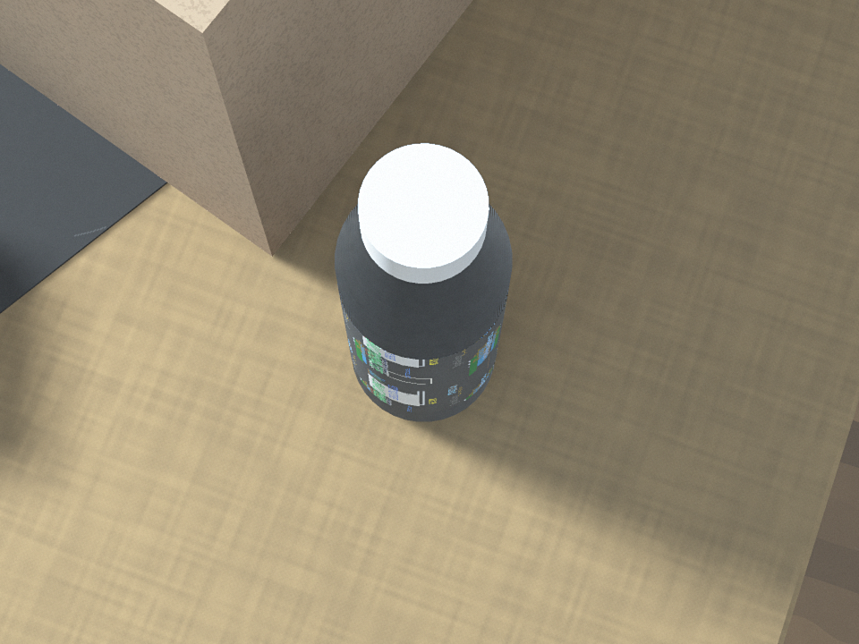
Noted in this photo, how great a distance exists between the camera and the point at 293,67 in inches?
16.78

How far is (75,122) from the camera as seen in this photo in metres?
0.533

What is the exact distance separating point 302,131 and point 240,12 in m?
0.100

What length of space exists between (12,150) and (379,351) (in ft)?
0.555

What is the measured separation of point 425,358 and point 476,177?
0.066 meters

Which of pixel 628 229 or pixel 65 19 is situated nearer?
pixel 65 19

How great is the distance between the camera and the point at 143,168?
53.0cm

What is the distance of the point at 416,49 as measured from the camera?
0.521 m

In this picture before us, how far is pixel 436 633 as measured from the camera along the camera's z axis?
49.4 cm

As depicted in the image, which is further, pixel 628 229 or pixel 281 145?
pixel 628 229

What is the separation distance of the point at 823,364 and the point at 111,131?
0.773 ft

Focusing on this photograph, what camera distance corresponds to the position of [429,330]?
40.7 centimetres

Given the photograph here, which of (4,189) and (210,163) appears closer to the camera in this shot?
(210,163)

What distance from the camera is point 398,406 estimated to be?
1.618ft

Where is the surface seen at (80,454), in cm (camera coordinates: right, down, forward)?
(-10.8, 4.1, 50.8)

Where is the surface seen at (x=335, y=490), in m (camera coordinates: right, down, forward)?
(-0.029, 0.052, 0.505)

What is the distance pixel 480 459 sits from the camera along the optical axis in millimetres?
508

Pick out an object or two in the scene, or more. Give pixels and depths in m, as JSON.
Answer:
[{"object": "bottle", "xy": [423, 283], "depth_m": 0.385}]
